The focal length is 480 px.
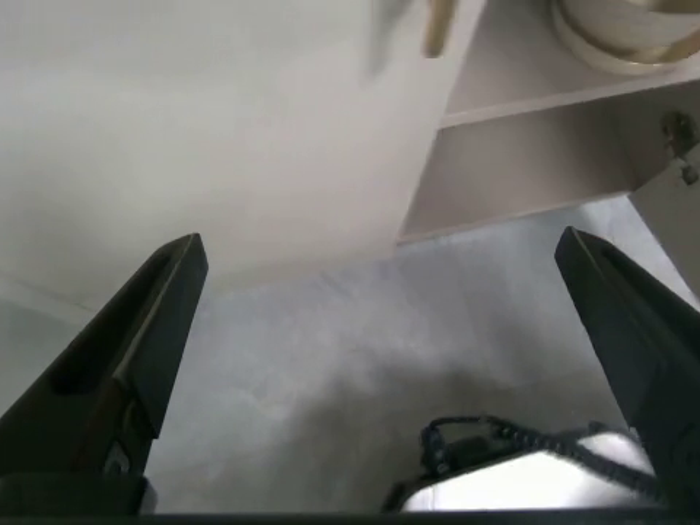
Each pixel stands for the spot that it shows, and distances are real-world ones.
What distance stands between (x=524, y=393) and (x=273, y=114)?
61.8cm

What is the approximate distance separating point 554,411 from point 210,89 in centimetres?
69.7

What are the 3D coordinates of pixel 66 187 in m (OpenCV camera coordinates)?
(-0.194, -0.051, 0.322)

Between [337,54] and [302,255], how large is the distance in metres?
0.333

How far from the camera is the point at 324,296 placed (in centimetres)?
77.5

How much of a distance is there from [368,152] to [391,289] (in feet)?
1.364

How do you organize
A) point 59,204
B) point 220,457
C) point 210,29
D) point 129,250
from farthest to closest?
point 220,457
point 129,250
point 59,204
point 210,29

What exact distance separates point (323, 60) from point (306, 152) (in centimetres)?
9.8

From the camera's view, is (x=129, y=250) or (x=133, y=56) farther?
(x=129, y=250)

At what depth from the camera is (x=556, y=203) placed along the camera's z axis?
2.243 feet

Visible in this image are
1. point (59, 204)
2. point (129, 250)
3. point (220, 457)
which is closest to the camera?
point (59, 204)

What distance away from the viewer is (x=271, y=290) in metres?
0.776

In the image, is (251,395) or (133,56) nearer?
(133,56)

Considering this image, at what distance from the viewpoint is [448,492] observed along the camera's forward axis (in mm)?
480

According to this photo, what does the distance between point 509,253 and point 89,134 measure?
681 millimetres

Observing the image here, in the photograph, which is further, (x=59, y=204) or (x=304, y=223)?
(x=304, y=223)

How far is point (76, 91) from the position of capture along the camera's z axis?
0.241 m

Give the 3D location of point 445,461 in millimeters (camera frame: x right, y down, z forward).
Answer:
(103, 216, 512)

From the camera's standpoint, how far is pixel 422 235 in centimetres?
66.7

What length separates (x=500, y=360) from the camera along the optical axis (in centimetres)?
75.5

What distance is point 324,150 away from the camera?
371 millimetres

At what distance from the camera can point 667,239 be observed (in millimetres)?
653

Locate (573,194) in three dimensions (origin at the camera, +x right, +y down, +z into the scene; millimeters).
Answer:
(323, -98, 686)
